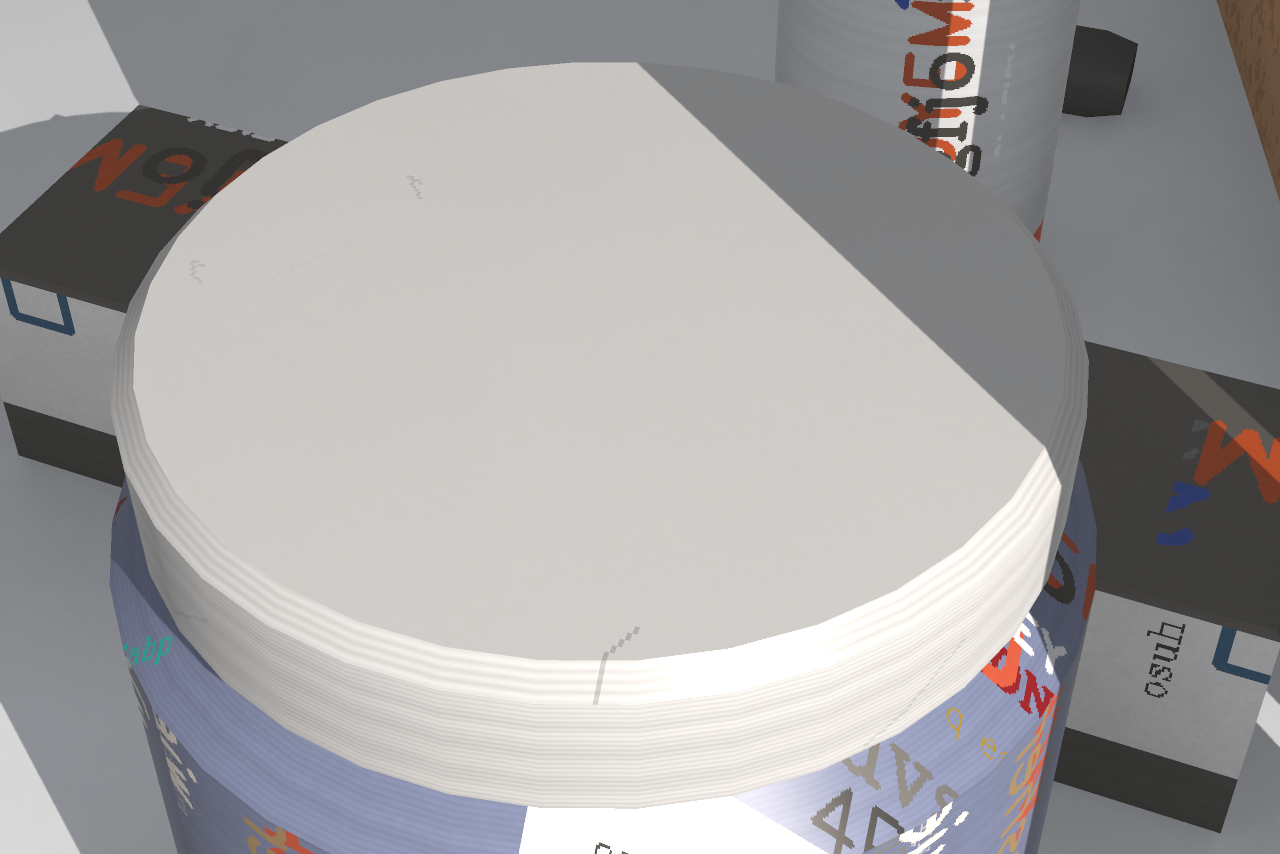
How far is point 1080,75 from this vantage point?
1.206 feet

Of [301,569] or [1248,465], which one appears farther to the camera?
[1248,465]

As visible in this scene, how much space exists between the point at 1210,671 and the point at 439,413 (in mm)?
125

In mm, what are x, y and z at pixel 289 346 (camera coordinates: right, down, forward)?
(-27, -6, 153)

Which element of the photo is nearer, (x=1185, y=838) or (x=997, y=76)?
(x=1185, y=838)

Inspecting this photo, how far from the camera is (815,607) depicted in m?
0.133

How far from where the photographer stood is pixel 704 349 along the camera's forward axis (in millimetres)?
153

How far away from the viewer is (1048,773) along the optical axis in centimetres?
16.5

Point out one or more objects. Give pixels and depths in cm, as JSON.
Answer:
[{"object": "jar", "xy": [603, 484], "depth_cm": 14.2}]

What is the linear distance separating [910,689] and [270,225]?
2.56 inches

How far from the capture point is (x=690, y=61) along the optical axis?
1.276 ft

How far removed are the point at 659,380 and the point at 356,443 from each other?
0.023m

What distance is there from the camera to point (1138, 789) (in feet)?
0.837

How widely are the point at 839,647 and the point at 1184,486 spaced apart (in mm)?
127

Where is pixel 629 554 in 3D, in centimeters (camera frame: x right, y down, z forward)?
(-0.1, 0.9, 13.7)

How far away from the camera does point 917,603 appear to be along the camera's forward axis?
135 millimetres

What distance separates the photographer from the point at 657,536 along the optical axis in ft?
0.453

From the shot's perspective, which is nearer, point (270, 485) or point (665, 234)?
point (270, 485)
